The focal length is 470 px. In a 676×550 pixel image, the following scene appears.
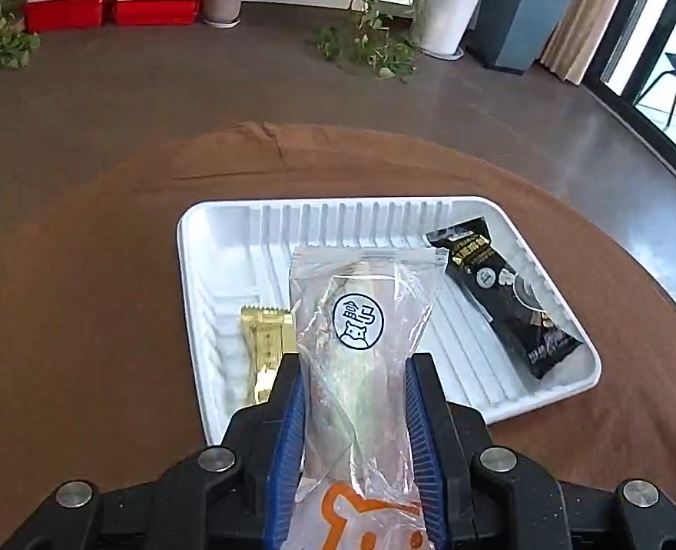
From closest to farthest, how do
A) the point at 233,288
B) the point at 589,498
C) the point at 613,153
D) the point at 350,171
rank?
the point at 589,498 < the point at 233,288 < the point at 350,171 < the point at 613,153

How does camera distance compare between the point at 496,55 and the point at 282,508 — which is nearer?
the point at 282,508

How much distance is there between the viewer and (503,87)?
7.048 feet

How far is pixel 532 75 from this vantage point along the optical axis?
240.2cm

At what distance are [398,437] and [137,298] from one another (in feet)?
0.967

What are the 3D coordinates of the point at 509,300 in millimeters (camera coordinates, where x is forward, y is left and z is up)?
(383, -145, -22)

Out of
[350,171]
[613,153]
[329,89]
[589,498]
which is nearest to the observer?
[589,498]

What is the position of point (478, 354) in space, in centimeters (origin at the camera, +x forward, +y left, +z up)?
(37.8, -11.5, -6.6)

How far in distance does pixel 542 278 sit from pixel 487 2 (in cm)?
227.3

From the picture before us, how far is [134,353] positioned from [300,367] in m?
0.247

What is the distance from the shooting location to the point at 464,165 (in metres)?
0.568

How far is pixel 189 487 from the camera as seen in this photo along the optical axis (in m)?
0.072

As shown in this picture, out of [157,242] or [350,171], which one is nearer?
[157,242]

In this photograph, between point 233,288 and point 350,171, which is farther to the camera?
point 350,171

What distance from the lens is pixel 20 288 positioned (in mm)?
326

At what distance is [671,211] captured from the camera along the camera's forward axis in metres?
1.808

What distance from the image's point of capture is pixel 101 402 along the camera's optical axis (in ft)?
0.950

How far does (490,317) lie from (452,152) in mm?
267

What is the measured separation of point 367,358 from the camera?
0.395ft

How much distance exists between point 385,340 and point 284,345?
210mm

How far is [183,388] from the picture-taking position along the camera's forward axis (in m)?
0.313

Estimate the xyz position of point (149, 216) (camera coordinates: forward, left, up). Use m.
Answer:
(0.407, 0.172, 0.052)

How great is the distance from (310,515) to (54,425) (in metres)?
0.255
